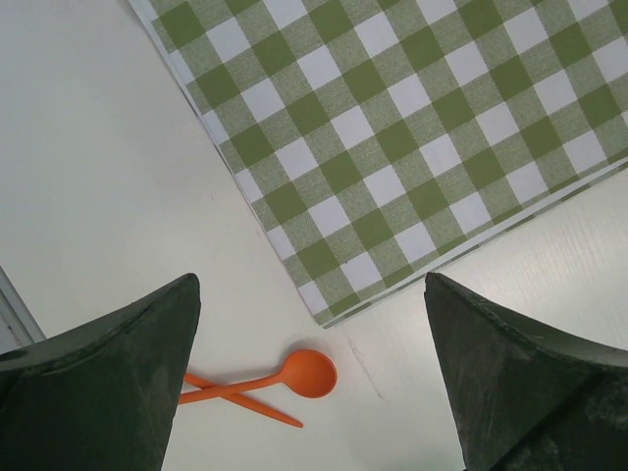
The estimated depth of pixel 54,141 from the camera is 29 cm.
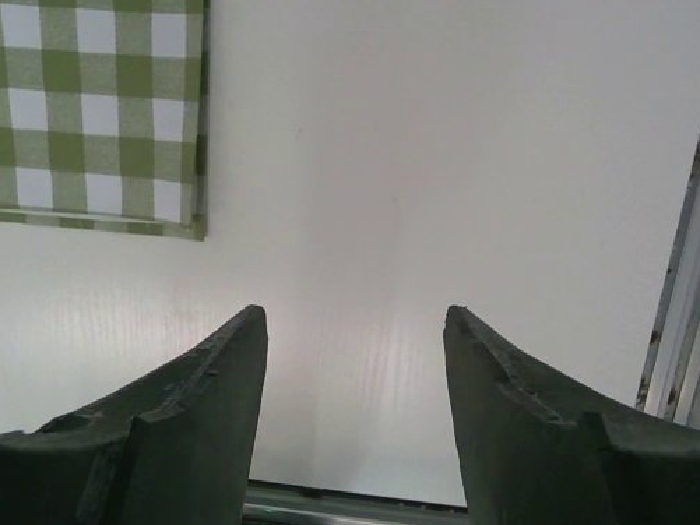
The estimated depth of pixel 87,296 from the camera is 38 cm.
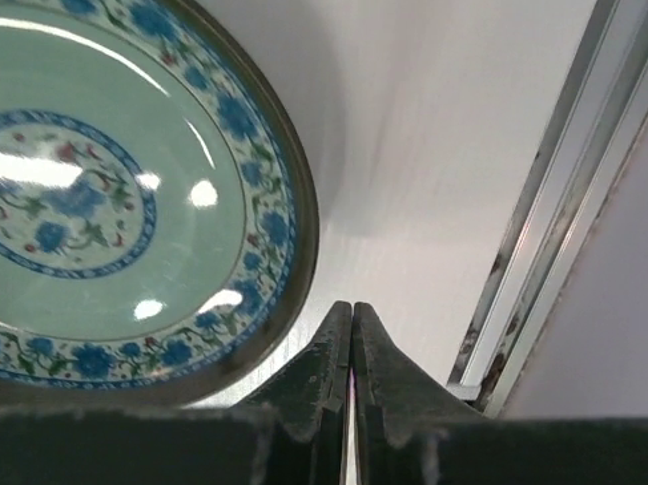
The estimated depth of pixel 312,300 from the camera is 18 cm.
